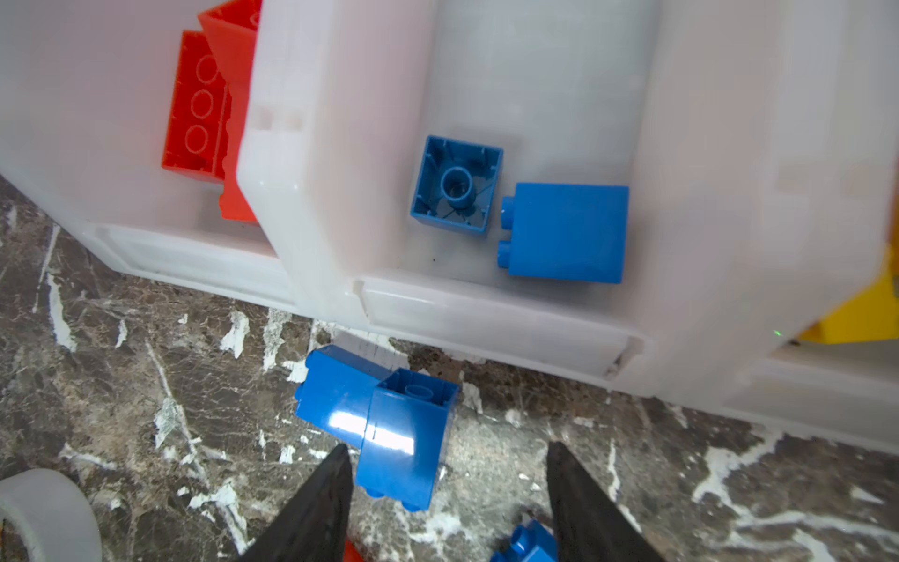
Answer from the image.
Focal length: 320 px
> how far ahead along the gripper direction is the blue lego at x=566, y=223
Options: 4.5 cm | 6.8 cm
4.5 cm
> how much to nudge the hand left or right for the blue lego at x=566, y=223
Options: 4.3 cm left | 4.3 cm right
4.3 cm right
